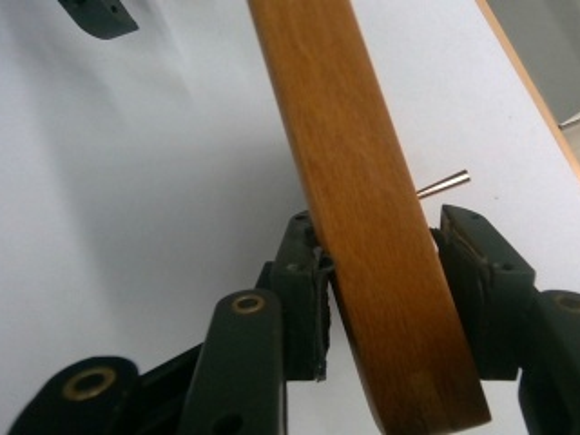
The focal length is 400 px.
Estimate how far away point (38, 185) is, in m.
0.171
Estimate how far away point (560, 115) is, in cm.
168.5
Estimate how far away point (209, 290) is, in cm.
19.1
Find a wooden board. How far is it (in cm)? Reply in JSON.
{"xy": [417, 370], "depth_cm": 7.9}
